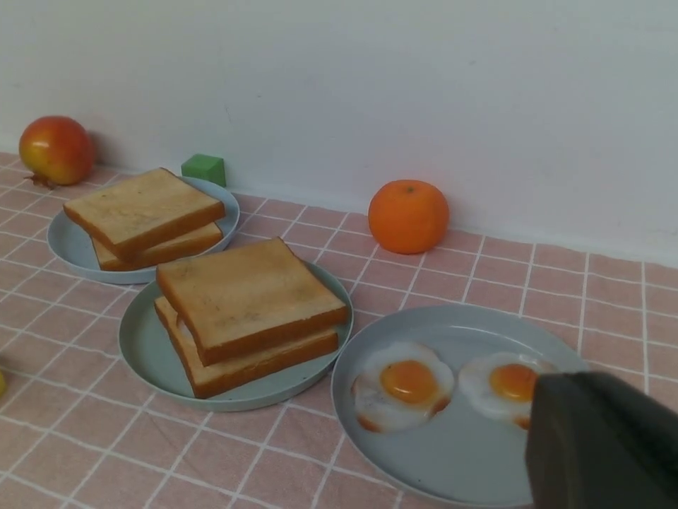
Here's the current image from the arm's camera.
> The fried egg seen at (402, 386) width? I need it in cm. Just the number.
7.7
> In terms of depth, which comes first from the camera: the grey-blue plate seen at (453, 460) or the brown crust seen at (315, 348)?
grey-blue plate
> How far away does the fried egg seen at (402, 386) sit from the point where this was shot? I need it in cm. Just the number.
45.9
